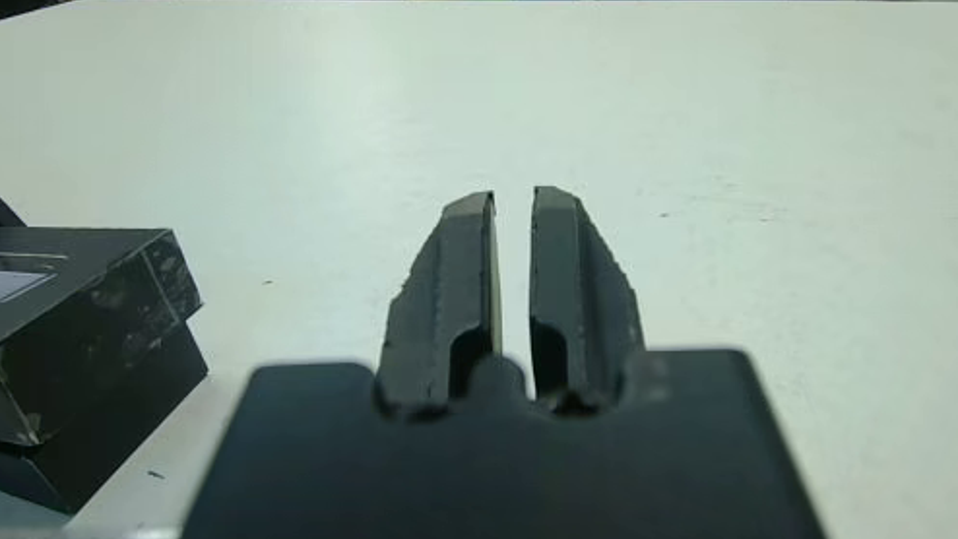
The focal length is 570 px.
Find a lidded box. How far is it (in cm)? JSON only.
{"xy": [39, 349], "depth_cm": 12.2}
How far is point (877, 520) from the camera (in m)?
0.13
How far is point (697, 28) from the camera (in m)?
0.48
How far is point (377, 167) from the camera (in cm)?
29.4
